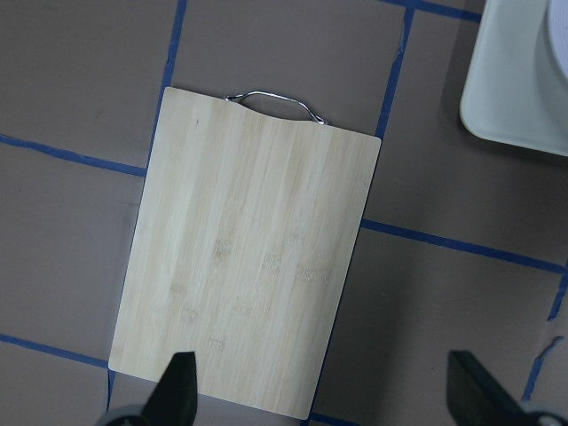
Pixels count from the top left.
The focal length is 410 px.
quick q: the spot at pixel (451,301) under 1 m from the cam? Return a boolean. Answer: True
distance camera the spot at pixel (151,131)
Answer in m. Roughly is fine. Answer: 0.46 m.
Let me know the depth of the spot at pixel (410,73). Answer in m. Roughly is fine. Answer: 0.44 m.
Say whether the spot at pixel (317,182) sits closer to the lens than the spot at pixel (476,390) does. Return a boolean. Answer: False
